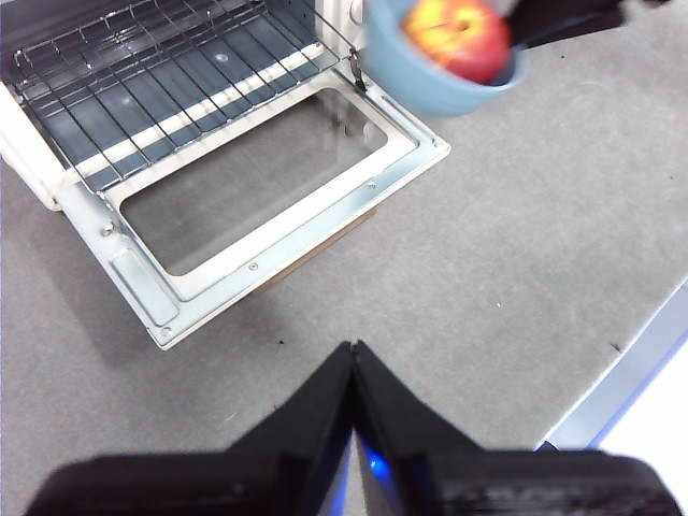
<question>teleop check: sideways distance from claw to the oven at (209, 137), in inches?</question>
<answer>5.1 inches left</answer>
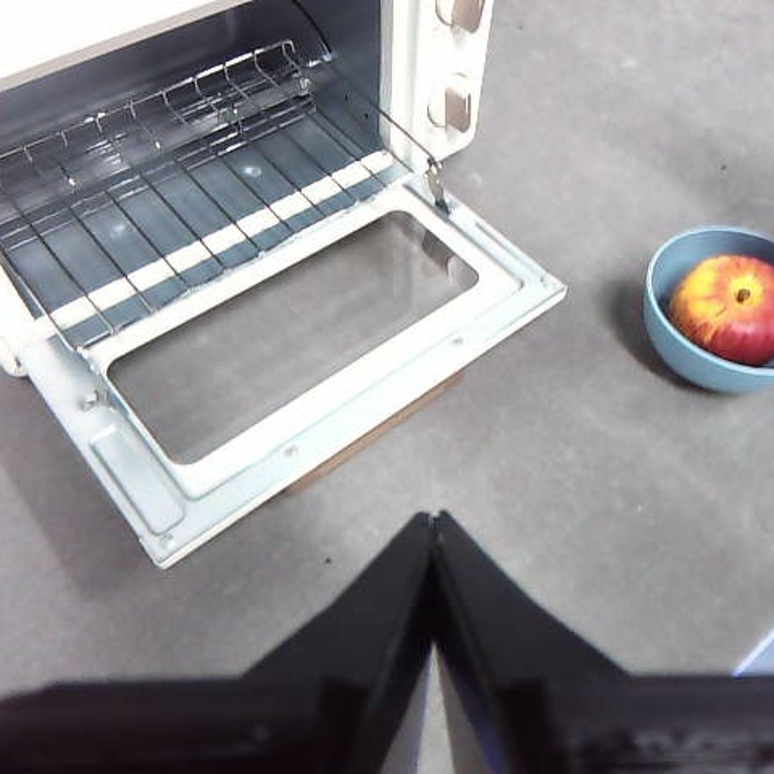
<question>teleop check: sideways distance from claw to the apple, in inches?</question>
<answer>7.4 inches right</answer>
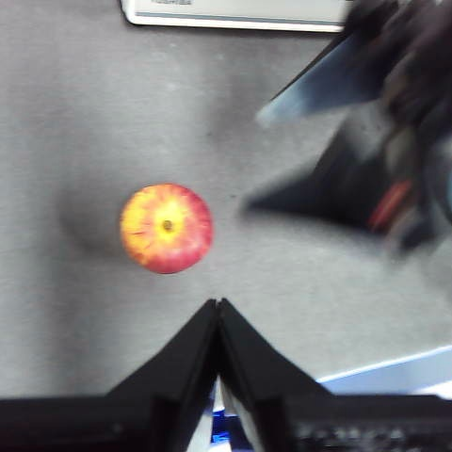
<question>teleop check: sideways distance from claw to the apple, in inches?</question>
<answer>1.5 inches left</answer>
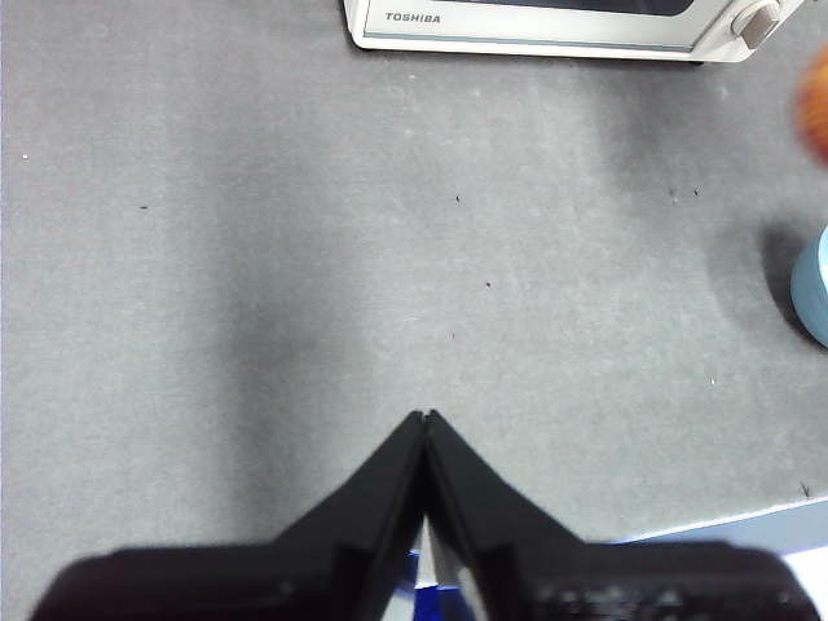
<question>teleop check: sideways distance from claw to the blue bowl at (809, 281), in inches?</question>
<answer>11.5 inches right</answer>
